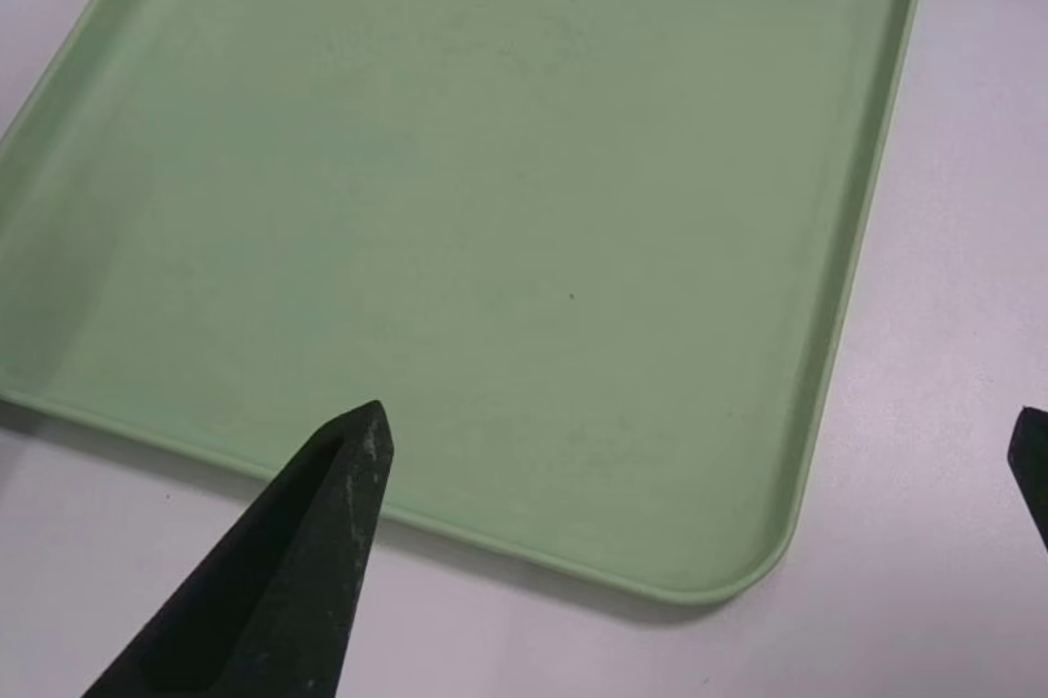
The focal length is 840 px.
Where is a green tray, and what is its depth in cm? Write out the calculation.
Location: (482, 205)
Opposite edges: (17, 119), (842, 308)
Size in the image = √((842 − 17)² + (308 − 119)²) = 846 px
Actual size ≈ 27.4 cm
Distance = focal length × actual size ÷ size in the image = 840 × 27.4 ÷ 846 = 27.2 cm
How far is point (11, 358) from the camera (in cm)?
25.0
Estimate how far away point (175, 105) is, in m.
0.281
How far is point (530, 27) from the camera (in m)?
0.303
